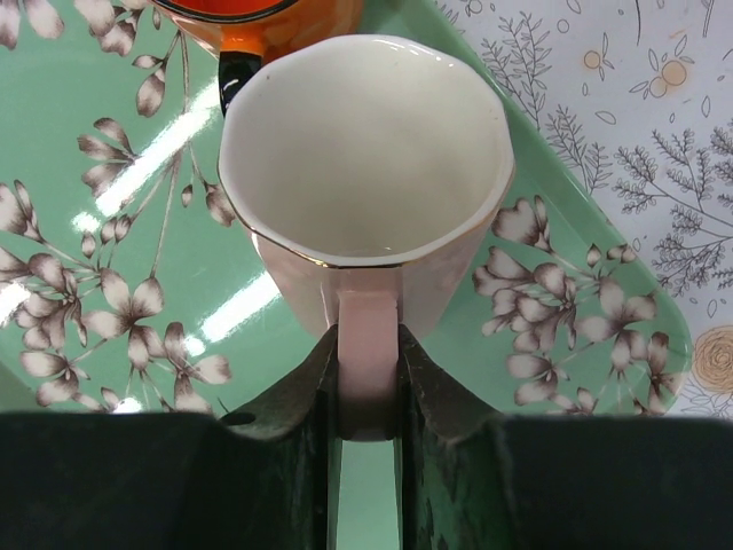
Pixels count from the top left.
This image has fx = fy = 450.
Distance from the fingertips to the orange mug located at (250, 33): 10.8 cm.
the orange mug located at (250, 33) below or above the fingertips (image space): Above.
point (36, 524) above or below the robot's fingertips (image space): Below.
